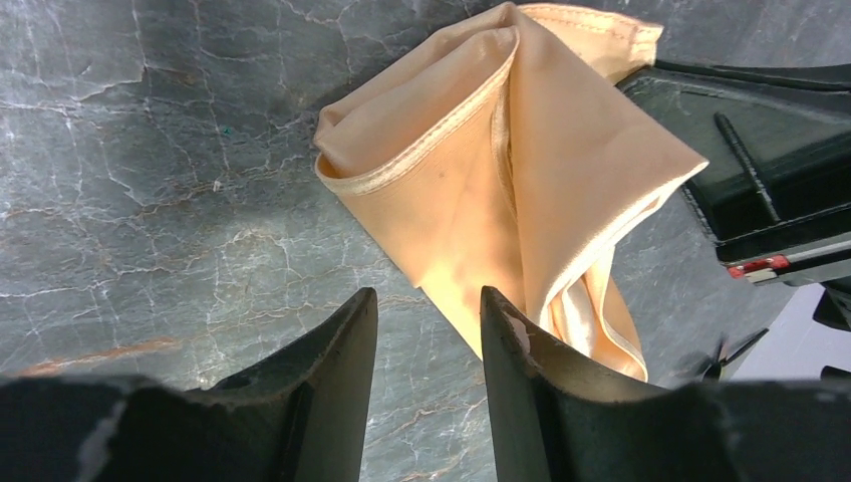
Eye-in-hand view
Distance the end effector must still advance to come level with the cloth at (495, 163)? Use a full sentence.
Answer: Along where the gripper points, the separation between its tips and the cloth at (495, 163) is 6 cm.
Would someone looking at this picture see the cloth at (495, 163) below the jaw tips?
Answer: No.
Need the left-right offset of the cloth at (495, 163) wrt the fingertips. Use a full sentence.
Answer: The lateral shift required before the jaws line up with the cloth at (495, 163) is 3 cm to the right.
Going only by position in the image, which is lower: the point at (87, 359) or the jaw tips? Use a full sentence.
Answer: In the image, the point at (87, 359) appears lower than the jaw tips.
